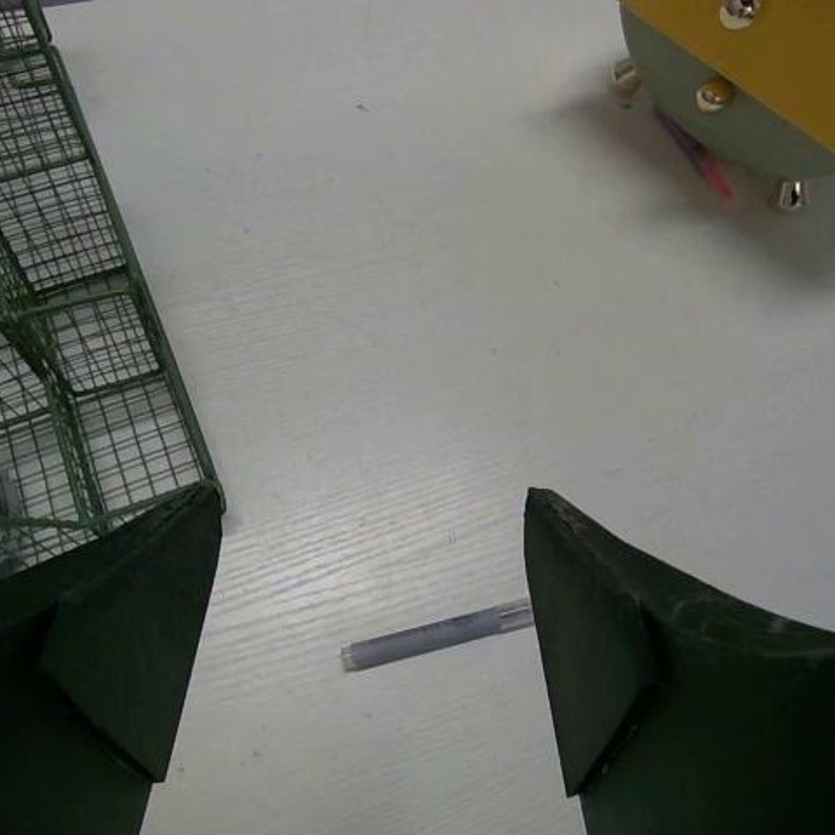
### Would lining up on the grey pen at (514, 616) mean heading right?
Yes

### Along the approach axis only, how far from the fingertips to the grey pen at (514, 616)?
6.5 cm

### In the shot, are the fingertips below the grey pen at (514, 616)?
No

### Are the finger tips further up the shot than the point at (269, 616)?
Yes

